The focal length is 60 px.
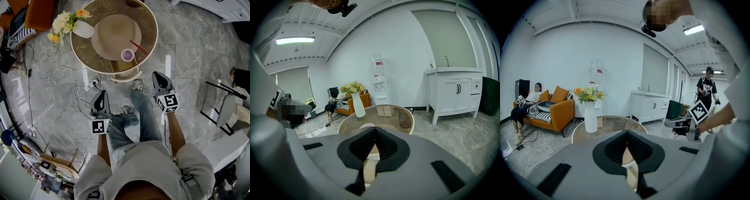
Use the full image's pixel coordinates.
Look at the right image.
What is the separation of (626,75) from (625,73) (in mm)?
64

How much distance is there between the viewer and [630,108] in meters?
1.59

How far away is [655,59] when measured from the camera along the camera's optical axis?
176.0 cm

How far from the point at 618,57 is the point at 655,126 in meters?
1.92

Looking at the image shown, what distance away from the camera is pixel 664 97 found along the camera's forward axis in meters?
1.35

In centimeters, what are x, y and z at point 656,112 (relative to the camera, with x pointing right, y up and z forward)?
(71.8, -27.5, 132.2)

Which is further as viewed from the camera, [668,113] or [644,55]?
[668,113]

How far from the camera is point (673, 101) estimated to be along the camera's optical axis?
1.53m

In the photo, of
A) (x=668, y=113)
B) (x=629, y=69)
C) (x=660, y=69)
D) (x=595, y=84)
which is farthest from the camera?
(x=660, y=69)

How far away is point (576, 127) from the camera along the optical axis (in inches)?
37.07

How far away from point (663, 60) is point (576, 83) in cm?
305.6

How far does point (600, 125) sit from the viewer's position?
1.635 ft

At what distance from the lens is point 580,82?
1.07 metres

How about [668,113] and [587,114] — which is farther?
[668,113]

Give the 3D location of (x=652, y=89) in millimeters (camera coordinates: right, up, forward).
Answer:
(886, 398, 1904)

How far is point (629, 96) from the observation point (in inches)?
60.20

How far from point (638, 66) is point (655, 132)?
5.510 ft
